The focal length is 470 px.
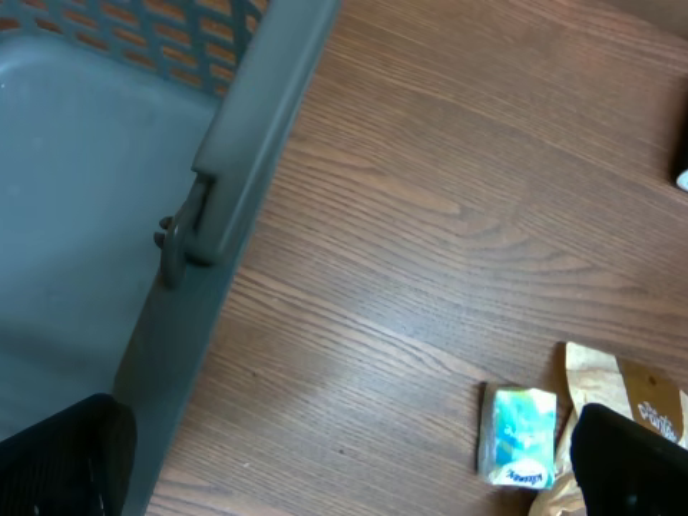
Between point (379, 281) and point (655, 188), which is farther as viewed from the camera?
point (655, 188)

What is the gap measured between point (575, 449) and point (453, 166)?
340 mm

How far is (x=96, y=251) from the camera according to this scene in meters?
0.340

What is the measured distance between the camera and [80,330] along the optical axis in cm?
33.1

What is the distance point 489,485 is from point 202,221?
0.364m

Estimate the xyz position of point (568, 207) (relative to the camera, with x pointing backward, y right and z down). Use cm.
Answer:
(-41.5, 20.2, -4.6)

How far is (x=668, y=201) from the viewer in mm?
427

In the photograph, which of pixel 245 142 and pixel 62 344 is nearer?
pixel 245 142

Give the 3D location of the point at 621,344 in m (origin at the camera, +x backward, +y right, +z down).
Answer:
(-0.403, 0.243, 0.076)

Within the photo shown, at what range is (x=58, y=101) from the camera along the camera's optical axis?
350mm

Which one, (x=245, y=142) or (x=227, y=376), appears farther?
(x=227, y=376)

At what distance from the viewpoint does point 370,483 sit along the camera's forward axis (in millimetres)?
365

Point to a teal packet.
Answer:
(522, 435)

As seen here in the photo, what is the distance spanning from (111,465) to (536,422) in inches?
13.21

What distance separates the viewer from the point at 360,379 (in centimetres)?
37.5

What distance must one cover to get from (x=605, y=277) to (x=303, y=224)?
27.1 cm

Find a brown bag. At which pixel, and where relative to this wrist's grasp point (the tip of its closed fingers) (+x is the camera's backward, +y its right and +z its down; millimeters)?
(634, 402), offset (-261, 226, 78)

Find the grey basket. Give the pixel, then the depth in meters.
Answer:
(60, 187), 0.343 meters

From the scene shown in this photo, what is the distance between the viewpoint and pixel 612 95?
0.437m

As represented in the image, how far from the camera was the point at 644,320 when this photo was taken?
408 mm
